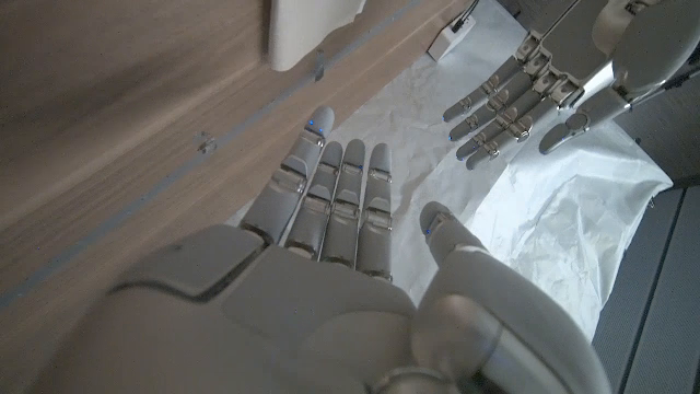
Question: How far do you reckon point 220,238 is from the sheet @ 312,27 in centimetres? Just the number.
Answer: 24.3

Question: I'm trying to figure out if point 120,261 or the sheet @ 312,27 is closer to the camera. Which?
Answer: sheet @ 312,27

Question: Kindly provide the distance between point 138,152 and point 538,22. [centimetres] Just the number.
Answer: 38.5

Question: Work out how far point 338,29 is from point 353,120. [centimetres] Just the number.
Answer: 32.3

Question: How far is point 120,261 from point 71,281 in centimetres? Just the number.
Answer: 4.7

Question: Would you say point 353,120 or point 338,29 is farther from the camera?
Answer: point 353,120

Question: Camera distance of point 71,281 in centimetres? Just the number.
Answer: 26.3

